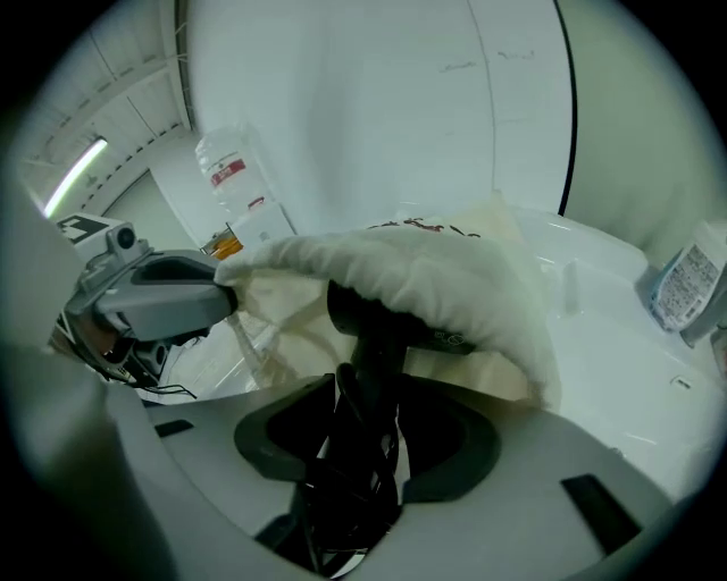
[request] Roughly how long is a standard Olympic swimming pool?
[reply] 50 metres
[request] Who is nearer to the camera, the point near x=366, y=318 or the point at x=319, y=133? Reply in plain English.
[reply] The point near x=366, y=318, I think.
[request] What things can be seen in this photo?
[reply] A pale cloth bag, a black object, grey robot gripper parts, a white basin, a labelled bottle, a clear plastic package and a ceiling light.
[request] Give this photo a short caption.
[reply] Robot gripper working with a cloth bag by a basin
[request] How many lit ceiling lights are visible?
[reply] One
